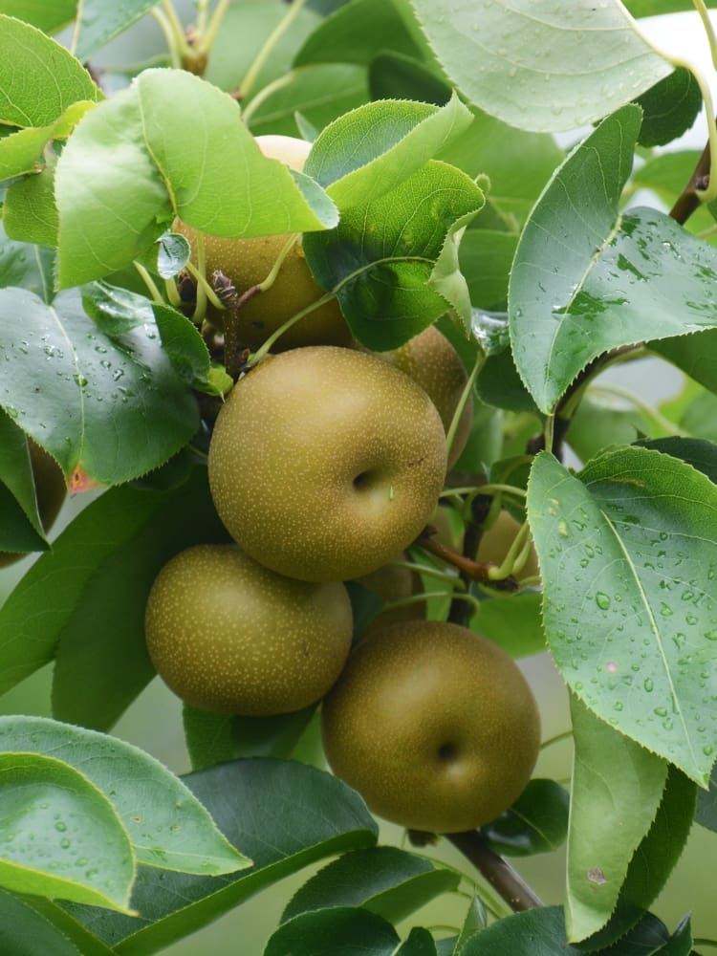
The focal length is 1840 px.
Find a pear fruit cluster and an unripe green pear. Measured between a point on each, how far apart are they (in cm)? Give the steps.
Pear fruit cluster: at (332, 528), depth ≈ 60.4 cm
Unripe green pear: at (325, 463), depth ≈ 60.0 cm
Gap in the image plane ≈ 2.1 cm
Depth gap = 60.4 - 60.0 = 0.4 cm
Total distance = √(gap in the image plane² + depth gap²) = √(2.1² + 0.4²) = 2.1 cm
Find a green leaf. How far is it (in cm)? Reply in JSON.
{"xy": [170, 177], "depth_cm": 55.5}
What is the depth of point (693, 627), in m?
0.564
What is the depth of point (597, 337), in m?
0.578
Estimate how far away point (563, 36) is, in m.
0.630
